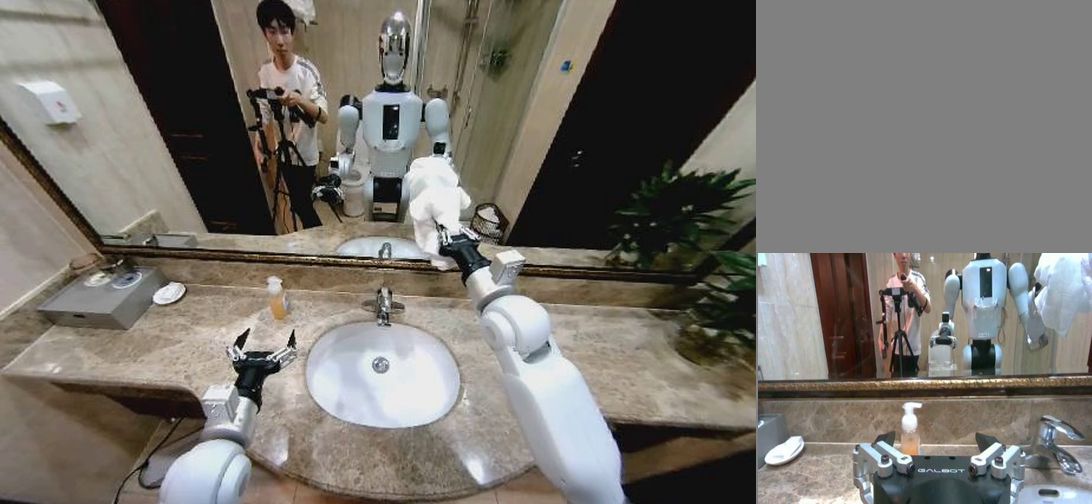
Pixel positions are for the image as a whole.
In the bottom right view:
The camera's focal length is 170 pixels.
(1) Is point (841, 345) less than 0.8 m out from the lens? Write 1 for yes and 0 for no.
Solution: 0
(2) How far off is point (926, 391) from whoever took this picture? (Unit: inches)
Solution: 21.0 in
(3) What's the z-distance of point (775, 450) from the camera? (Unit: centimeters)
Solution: 53.1 cm
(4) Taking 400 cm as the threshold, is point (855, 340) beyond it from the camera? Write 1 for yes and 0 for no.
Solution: 0
